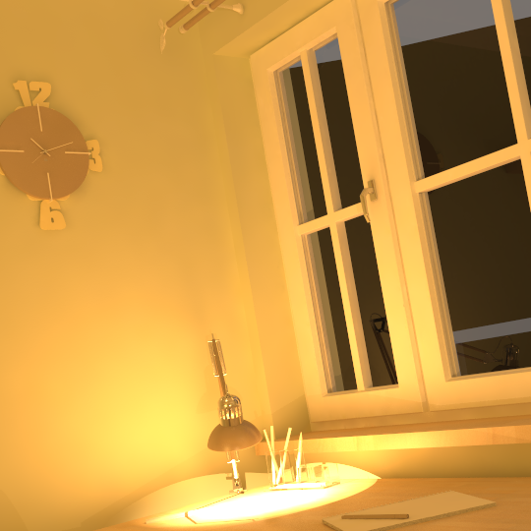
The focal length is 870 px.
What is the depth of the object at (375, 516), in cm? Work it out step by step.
Endpoints: (341, 517), (408, 516)
Physical size ≈ 13.4 cm
Size in pixels = √((408 - 341)² + (517 - 516)²) = 67 px
Depth = focal length · physical size / size in pixels = 870 · 13.4 / 67 = 174.0 cm
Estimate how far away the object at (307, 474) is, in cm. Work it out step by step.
Endpoints: (271, 485), (340, 482)
Physical size ≈ 19.4 cm
Size in pixels = √((340 - 271)² + (485 - 482)²) = 69 px
Depth = focal length · physical size / size in pixels = 870 · 19.4 / 69 = 244.6 cm
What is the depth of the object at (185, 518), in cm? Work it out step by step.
Endpoints: (144, 523), (253, 520)
Physical size ≈ 28.6 cm
Size in pixels = √((253 - 144)² + (523 - 520)²) = 109 px
Depth = focal length · physical size / size in pixels = 870 · 28.6 / 109 = 228.3 cm
